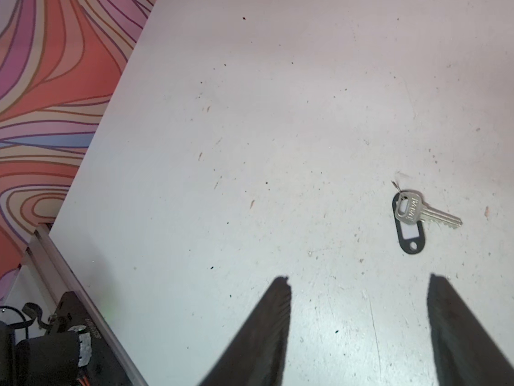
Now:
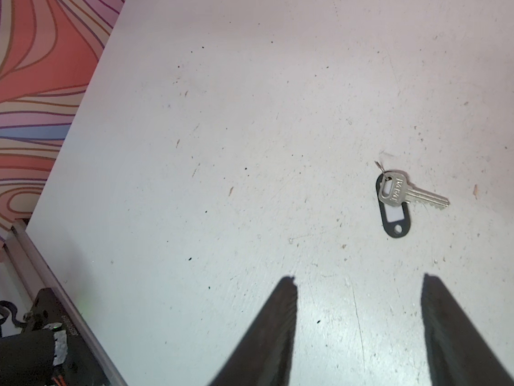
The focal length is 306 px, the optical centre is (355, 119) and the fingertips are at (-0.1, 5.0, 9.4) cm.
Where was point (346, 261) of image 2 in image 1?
[363, 275]
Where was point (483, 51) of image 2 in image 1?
[494, 80]
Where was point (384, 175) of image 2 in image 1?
[400, 194]
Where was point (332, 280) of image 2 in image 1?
[350, 292]
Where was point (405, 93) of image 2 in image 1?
[420, 117]
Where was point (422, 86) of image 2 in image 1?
[437, 112]
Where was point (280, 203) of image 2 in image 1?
[299, 217]
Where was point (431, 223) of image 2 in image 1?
[444, 241]
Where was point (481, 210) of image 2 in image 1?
[492, 231]
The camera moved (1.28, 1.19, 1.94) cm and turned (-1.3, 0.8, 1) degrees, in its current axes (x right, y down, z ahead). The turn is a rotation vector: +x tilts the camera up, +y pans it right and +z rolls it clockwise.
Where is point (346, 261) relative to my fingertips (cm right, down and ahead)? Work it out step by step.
Match in image 1: (363, 275)
Lens distortion: small
With the camera's turn undone = (363, 275) rotated by (1.3, -0.8, -1) degrees = (361, 266)
Shift in x = 361 - 346 = 15 px
Pixels from centre = 361 - 355 = 6 px
Depth = (focal length · move right - pixels from centre · move ahead) / shift = (306 · 1.28 - 6 · 1.94) / 15 = (391.68 - 11.64) / 15 = 380.04 / 15 = 25.3 cm
Right of the camera ≈ -0.7 cm
Down from the camera ≈ 11.0 cm
From the fingertips = (right, down, depth) - fingertips = (-0.7, 11.0, 25.3) - (-0.1, 5.0, 9.4) = (-0.6, 6.0, 15.9) cm
Between the fingers? no
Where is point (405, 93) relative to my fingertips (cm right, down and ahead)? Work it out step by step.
Match in image 1: (420, 117)
Lens distortion: small, but non-square pixels can throw off triangulation
Estimated depth ≈ 26.6 cm
Right of the camera ≈ 4.4 cm
Down from the camera ≈ -2.1 cm
From the fingertips = (right, down, depth) - fingertips = (4.4, -2.1, 26.6) - (-0.1, 5.0, 9.4) = (4.5, -7.1, 17.2) cm
Between the fingers? no
